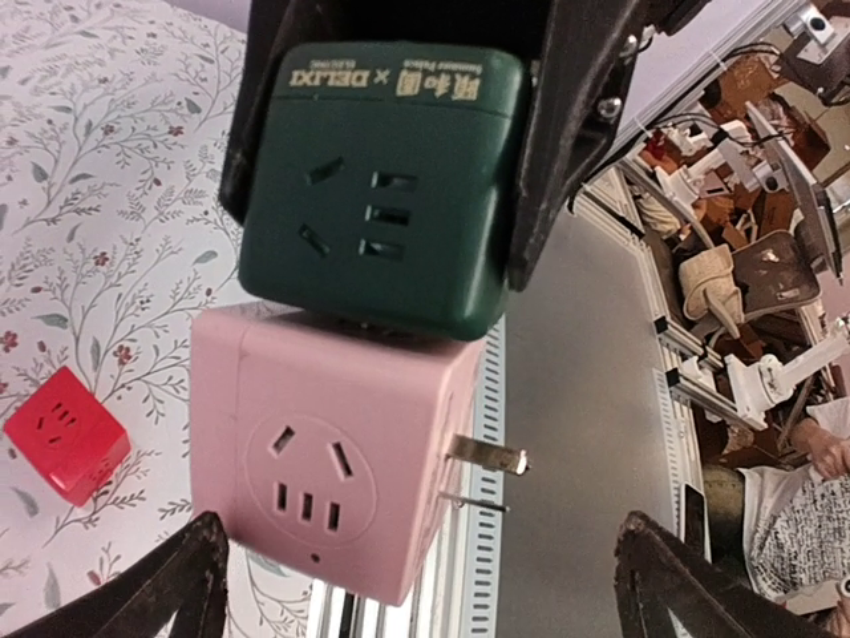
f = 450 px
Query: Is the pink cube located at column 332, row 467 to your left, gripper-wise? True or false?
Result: True.
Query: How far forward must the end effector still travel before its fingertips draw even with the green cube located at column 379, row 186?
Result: Looks like 2.1 centimeters.
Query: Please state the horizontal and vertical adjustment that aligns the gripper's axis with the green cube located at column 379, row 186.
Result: It's 0.8 centimeters left and 7.4 centimeters up.
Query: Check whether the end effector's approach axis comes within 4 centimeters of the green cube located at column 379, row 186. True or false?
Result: False.
